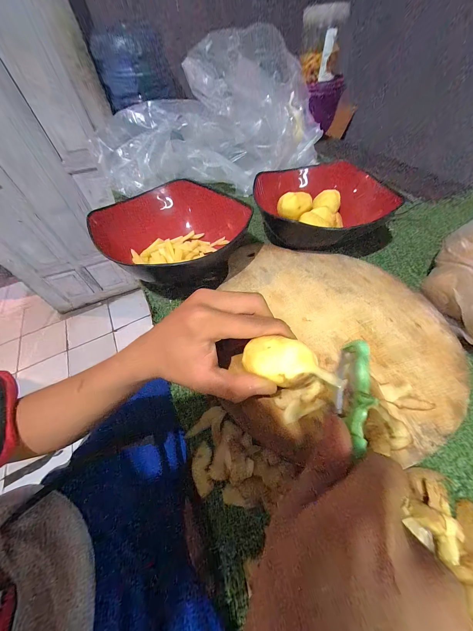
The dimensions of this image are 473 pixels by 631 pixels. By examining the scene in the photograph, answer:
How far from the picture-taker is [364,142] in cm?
62.2

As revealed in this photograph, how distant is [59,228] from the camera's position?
4.113 ft

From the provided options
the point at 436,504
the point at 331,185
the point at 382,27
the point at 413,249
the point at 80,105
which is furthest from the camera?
the point at 80,105

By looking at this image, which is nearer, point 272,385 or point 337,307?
point 272,385

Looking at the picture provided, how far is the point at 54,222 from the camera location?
48.58 inches

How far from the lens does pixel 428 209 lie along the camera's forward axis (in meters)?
0.35

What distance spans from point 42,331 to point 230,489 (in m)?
2.00

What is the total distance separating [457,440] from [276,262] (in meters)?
0.23

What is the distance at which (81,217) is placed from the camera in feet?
4.13

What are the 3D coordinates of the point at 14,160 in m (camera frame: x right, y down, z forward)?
(-1.038, -0.723, 1.010)

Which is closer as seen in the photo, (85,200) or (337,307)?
(337,307)

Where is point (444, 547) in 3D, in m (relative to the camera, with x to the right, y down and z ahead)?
(0.117, 0.131, 0.122)

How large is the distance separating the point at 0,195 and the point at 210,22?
4.388 ft

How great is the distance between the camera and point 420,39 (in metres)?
0.47

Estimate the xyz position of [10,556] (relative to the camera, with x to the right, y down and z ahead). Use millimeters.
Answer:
(-240, 256, 230)

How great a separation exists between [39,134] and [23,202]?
340 mm

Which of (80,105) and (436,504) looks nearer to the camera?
(436,504)

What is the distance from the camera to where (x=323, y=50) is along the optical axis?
43.3 centimetres

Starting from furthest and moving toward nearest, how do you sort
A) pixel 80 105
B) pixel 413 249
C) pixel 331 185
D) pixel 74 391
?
1. pixel 80 105
2. pixel 331 185
3. pixel 413 249
4. pixel 74 391

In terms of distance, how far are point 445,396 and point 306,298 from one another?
0.14m

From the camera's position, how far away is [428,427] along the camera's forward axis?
15.7cm

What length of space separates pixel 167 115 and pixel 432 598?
1.937 feet

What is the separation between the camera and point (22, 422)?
24.5 cm
